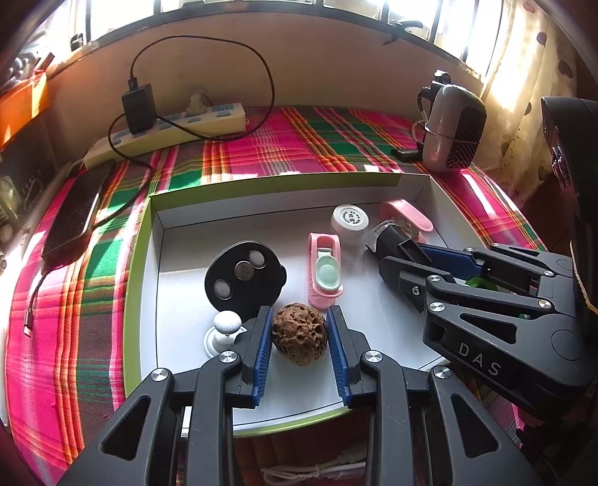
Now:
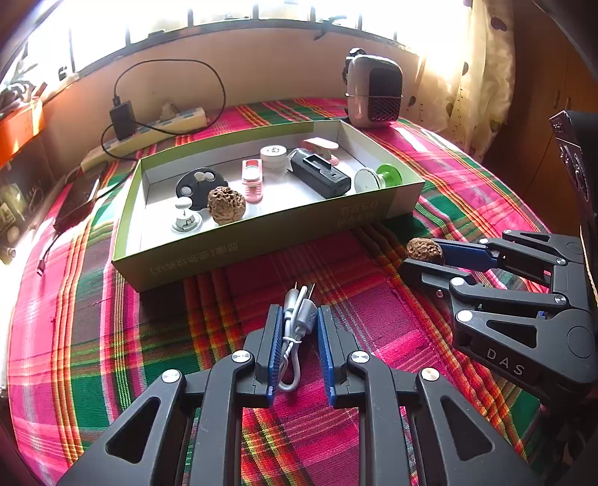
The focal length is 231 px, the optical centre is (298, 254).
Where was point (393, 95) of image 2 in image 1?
[474, 141]
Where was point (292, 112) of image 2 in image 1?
[351, 130]
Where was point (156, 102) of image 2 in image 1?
[183, 88]
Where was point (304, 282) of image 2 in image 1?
hidden
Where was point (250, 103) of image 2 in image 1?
[299, 105]
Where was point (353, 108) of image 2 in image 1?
[429, 146]
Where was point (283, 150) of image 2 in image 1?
[365, 219]
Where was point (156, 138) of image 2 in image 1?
[179, 138]
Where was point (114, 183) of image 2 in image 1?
[118, 203]
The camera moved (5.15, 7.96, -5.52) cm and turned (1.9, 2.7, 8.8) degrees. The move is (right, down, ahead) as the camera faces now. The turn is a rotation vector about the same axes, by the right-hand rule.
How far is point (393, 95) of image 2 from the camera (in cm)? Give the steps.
Match in image 1: (474, 141)
Lens distortion: too large to triangulate
Estimated depth ≈ 29.8 cm
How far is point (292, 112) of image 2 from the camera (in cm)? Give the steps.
Match in image 1: (351, 130)
Lens distortion: too large to triangulate
Estimated depth ≈ 38.9 cm
